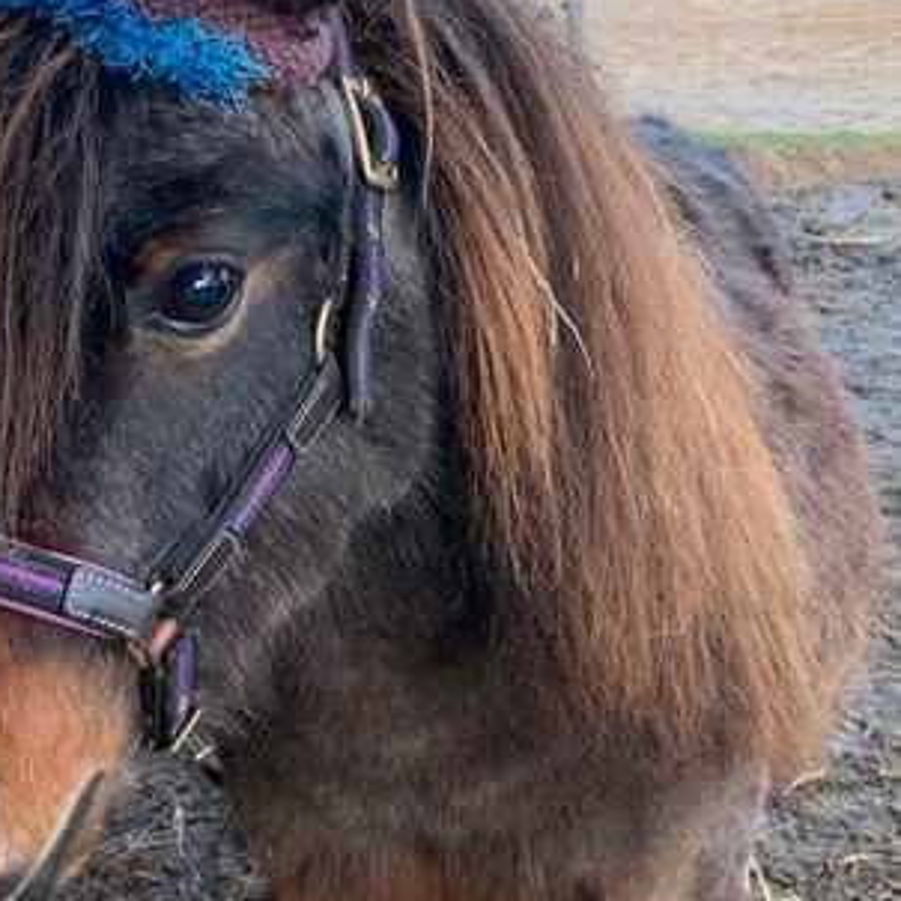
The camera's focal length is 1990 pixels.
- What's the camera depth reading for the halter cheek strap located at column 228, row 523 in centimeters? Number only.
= 90.1
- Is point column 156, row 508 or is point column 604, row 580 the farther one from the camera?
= point column 604, row 580
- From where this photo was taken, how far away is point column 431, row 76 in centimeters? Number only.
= 95.8
